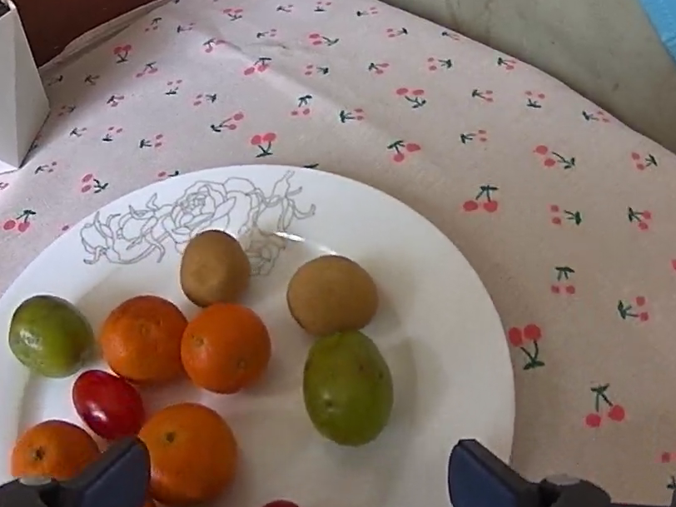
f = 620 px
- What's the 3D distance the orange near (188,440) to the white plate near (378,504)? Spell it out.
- Fifty-nine millimetres
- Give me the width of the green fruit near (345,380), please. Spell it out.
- Twenty-seven millimetres
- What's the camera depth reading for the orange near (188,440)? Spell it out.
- One hundred seventy-six millimetres
